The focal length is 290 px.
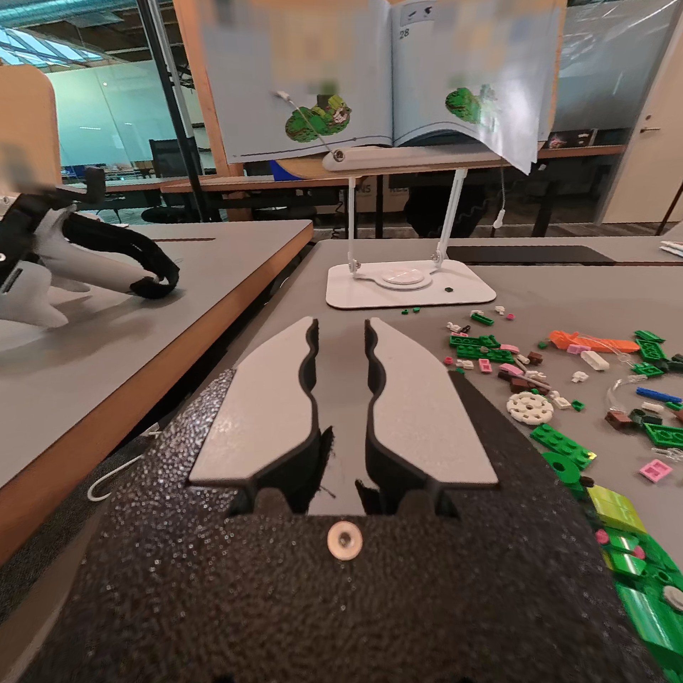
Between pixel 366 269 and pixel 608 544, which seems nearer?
pixel 608 544

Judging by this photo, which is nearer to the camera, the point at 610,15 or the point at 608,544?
the point at 608,544

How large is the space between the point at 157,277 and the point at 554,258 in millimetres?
596

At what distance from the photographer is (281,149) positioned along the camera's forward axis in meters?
0.312

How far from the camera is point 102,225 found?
28.3 centimetres

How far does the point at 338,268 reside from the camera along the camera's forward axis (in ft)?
1.609

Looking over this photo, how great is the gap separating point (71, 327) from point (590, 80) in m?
4.464

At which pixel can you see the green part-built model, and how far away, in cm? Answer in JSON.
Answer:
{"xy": [643, 576], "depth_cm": 12.5}

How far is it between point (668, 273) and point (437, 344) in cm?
40.3

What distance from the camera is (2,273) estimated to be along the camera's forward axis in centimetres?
21.4

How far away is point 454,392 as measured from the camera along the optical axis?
86 mm

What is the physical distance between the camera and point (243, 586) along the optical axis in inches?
1.74

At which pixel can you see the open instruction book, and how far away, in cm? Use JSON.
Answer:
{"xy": [391, 74], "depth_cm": 30.6}

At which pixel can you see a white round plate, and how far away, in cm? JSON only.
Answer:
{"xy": [529, 406], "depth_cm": 21.3}

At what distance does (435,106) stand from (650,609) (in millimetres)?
377

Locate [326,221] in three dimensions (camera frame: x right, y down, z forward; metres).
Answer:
(-0.222, -1.725, 4.118)

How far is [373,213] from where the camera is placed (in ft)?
13.230

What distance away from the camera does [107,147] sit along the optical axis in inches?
150.95

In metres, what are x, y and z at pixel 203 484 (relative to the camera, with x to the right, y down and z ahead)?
(-0.030, 0.031, 0.062)

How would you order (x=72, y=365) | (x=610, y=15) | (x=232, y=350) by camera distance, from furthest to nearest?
(x=610, y=15), (x=232, y=350), (x=72, y=365)

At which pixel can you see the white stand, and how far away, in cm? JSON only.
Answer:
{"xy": [410, 284], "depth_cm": 40.5}
